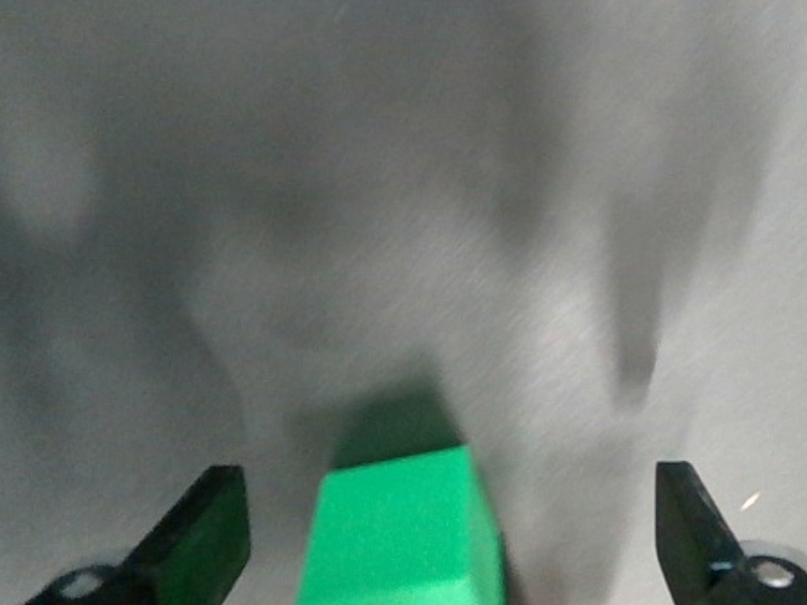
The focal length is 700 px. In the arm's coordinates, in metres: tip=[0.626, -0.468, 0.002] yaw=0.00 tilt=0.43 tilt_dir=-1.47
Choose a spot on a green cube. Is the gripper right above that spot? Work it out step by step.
Green cube: at (402, 587)
Spot straight below the gripper: (453, 509)
Gap right in the image ≈ -0.009 m
Gap up in the image ≈ 0.016 m (measured in the arm's xy plane; from this camera angle, the point appears below the landing spot)
Image right, in the arm's axes = (cos(yaw), sin(yaw)) = (cos(0.00), sin(0.00)) = (1.000, 0.000)
Image up, in the arm's axes = (-sin(yaw), cos(yaw)) = (0.000, 1.000)
Move = gap right * image right + gap up * image up = -0.009 * (1.000, 0.000) + 0.016 * (0.000, 1.000) = (-0.009, 0.016) m
New position = tip + move = (0.626, -0.468) + (-0.009, 0.016) = (0.617, -0.452) m
Distance to move = sqrt((-0.009)^2 + 0.016^2) = 0.018 m
Lined up (within 0.02 m)? 0.018 < 0.02, so yes
